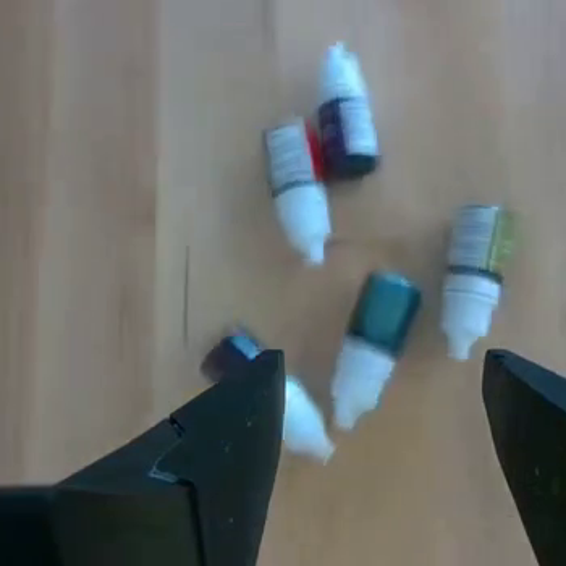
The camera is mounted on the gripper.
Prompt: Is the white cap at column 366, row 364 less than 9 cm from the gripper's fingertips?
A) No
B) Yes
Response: B

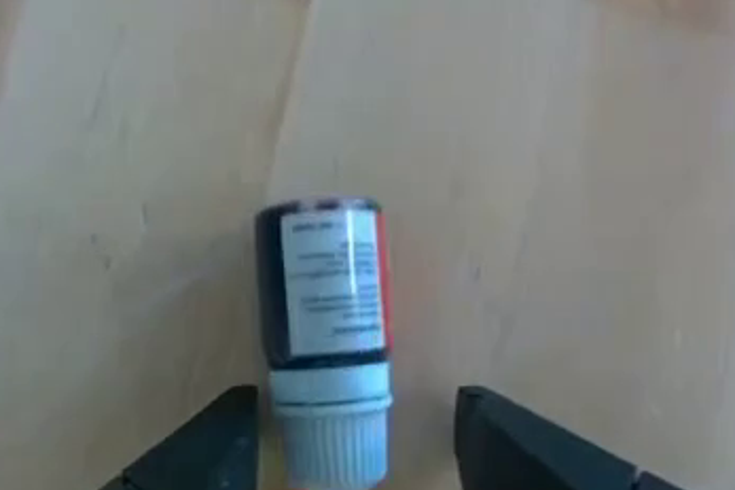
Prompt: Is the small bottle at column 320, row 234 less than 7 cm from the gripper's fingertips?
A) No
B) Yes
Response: B

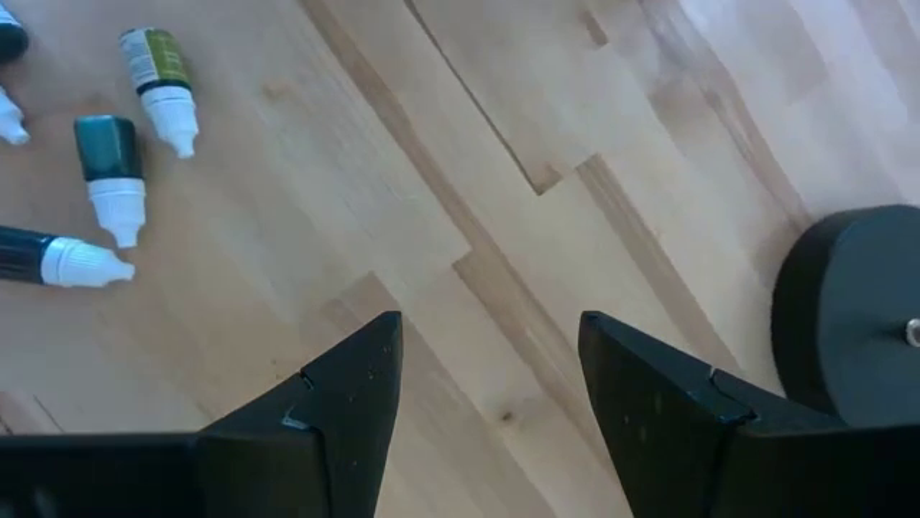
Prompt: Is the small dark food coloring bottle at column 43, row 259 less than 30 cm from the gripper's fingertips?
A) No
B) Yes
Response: B

